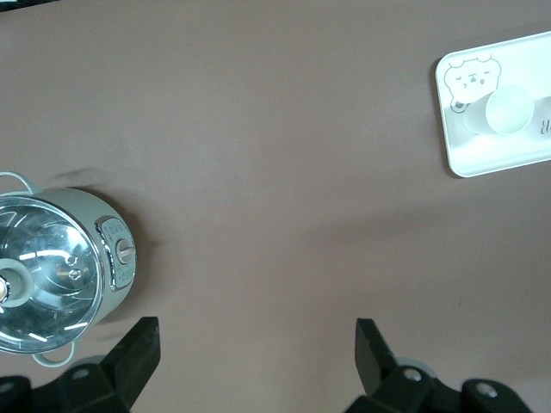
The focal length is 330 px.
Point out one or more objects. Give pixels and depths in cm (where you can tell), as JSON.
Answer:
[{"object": "glass lid", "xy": [52, 275]}, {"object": "tray", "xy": [496, 155], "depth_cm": 60.7}]

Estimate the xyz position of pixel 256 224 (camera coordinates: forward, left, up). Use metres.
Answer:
(0.620, 0.041, -0.026)

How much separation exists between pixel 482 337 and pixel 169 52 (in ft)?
2.617

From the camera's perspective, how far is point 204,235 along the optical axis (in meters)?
0.622

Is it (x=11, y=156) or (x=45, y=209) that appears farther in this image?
(x=11, y=156)

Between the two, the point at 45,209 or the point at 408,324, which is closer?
the point at 45,209

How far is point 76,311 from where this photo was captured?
0.539 meters

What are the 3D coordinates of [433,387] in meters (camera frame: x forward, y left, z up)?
(0.100, -0.047, -0.054)

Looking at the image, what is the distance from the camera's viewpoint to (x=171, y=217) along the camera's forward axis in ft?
2.028

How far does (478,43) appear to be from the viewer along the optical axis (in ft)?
1.927

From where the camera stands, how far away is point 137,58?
0.584 metres

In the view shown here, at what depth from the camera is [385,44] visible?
1.921ft

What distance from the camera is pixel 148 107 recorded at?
1.950ft

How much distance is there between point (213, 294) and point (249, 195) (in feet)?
0.662

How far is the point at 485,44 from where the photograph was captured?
0.588m

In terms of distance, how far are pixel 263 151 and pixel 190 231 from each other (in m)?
0.200

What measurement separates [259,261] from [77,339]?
316 mm

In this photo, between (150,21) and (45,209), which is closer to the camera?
(45,209)
